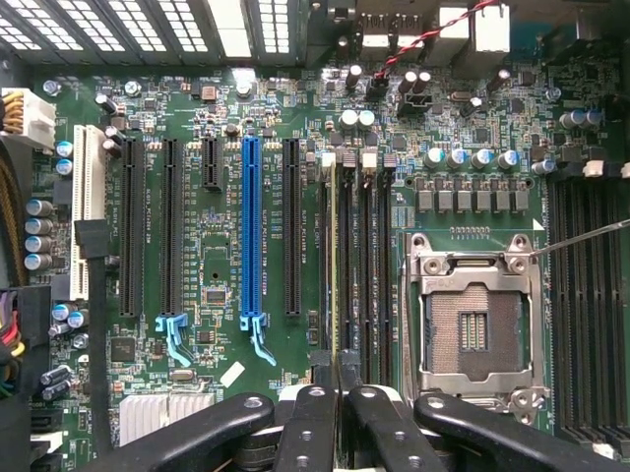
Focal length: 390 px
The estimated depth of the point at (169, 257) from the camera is 20 centimeters.
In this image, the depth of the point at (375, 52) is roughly 20 centimeters.
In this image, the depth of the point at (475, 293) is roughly 21 centimeters.
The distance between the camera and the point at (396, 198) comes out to 21 centimeters.
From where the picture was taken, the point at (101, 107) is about 20 centimeters away.
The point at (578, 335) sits 21 centimeters from the camera.
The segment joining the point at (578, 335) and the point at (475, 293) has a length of 6 centimeters.
